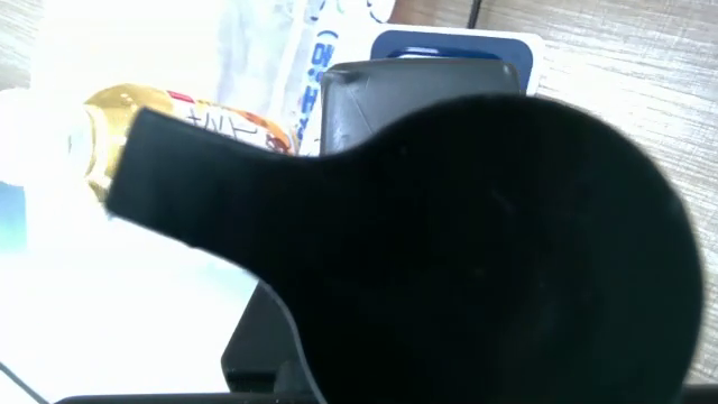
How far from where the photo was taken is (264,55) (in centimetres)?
30.7

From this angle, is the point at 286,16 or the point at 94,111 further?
the point at 286,16

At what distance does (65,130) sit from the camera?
0.14 meters

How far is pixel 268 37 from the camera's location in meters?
0.30

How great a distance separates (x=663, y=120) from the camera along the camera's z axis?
0.21 meters

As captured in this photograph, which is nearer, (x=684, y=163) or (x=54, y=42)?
(x=684, y=163)

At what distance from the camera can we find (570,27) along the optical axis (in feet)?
0.74

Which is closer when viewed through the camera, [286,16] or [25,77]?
[286,16]

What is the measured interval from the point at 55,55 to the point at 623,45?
56.0 cm

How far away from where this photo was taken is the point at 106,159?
0.16 metres

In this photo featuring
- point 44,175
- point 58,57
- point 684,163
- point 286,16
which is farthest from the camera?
point 58,57

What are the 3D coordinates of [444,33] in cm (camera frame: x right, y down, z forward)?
(4.5, -8.7, 19.1)

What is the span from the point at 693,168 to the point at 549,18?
12.0 centimetres

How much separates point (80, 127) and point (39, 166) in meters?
0.02

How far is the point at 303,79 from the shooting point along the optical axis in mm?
292

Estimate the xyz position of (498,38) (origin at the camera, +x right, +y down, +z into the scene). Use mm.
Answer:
(69, -80, 181)

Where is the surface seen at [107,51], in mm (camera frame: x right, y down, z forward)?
(-270, -161, 391)

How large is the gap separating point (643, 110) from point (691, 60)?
34mm

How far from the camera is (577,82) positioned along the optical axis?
224mm

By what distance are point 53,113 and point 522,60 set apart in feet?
0.67

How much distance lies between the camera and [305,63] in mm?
294

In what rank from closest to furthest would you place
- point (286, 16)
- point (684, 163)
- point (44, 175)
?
point (44, 175), point (684, 163), point (286, 16)

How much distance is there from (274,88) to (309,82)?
0.130 feet
